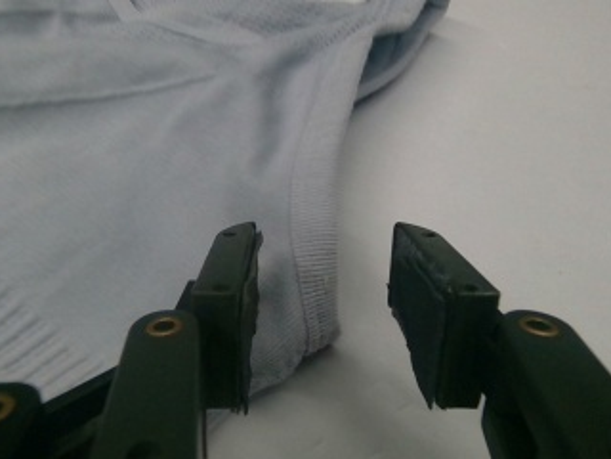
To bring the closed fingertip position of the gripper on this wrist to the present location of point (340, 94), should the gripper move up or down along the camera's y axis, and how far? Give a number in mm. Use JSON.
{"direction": "up", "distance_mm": 59}

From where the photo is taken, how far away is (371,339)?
13.1 cm

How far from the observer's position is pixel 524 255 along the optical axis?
151 millimetres

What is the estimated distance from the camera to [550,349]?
65 millimetres

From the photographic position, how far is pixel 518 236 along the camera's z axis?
0.509 feet

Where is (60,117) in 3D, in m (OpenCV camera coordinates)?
(-0.108, -0.049, 0.178)

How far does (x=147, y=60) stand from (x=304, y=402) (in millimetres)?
168

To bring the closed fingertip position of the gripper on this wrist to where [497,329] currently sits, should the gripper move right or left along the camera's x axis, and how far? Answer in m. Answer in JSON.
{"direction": "right", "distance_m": 0.028}

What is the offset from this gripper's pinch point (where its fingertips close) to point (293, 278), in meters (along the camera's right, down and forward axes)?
(-0.008, 0.007, 0.004)

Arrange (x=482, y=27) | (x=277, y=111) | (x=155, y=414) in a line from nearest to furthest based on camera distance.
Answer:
(x=155, y=414), (x=277, y=111), (x=482, y=27)

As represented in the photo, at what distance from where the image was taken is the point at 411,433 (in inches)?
4.58

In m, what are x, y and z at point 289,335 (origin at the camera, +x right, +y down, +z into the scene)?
(-0.004, 0.027, 0.105)

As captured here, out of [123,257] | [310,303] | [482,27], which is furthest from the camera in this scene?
[482,27]

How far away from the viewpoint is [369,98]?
0.637ft

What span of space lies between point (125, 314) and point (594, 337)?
145 millimetres

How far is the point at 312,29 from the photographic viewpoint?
19.4 cm

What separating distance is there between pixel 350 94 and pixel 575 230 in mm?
99

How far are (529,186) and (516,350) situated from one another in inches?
4.91

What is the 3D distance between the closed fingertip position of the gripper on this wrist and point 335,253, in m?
0.004

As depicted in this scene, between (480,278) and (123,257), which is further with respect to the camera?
(123,257)

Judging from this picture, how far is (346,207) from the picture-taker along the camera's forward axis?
0.159 meters

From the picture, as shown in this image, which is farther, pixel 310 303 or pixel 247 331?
pixel 310 303

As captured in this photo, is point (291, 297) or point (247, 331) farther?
point (291, 297)

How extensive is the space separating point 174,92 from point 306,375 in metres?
0.138

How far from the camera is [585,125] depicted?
0.626 ft

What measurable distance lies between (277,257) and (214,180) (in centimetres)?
5.2

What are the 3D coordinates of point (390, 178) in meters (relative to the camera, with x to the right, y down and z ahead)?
(0.034, -0.020, 0.168)
